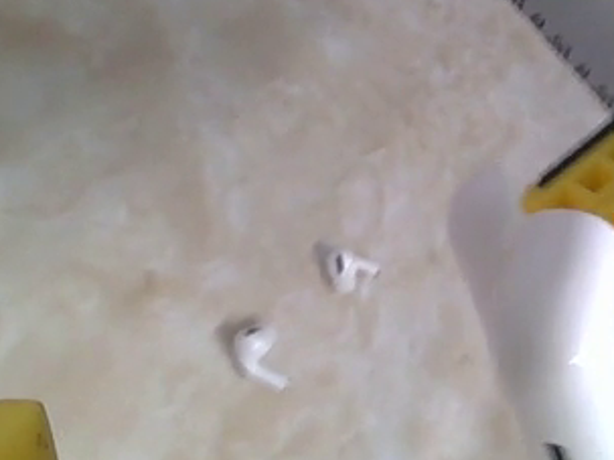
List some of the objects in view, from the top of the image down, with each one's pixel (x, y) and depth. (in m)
- white earbud: [343, 270]; 0.395 m
- white earbud: [252, 345]; 0.347 m

